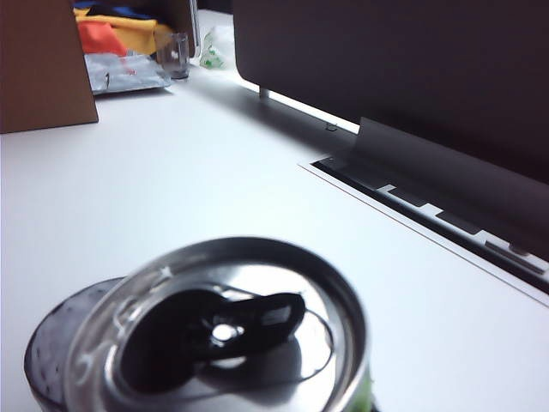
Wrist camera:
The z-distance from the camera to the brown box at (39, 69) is 0.59 metres.
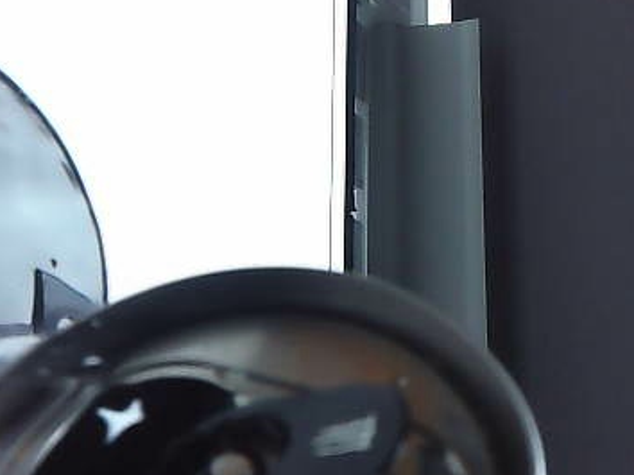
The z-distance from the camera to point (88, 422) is 0.08 metres.
